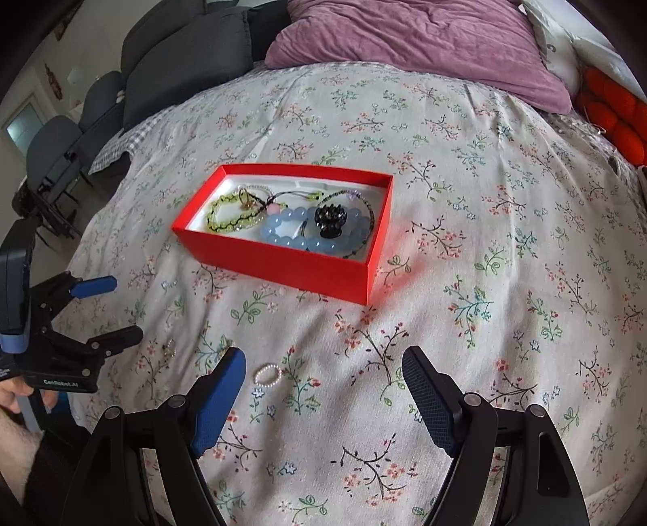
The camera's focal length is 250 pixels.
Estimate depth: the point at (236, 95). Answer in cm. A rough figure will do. 39 cm.
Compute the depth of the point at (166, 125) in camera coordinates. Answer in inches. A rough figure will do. 19 in.
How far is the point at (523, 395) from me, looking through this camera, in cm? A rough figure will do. 13 cm.
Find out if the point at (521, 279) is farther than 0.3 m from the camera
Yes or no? No.
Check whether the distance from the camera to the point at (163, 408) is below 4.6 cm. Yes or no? No.
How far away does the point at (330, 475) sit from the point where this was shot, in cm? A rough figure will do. 13 cm.
